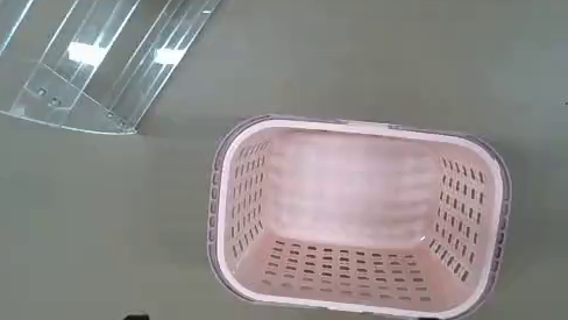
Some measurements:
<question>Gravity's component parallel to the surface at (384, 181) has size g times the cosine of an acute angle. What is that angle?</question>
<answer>89 deg</answer>
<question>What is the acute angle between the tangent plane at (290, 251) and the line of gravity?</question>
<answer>7 deg</answer>
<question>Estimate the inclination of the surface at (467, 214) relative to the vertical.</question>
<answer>5 deg</answer>
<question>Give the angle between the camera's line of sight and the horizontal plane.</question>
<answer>81 deg</answer>
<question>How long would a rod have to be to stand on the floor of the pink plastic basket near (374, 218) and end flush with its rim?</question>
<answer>6.7 inches</answer>
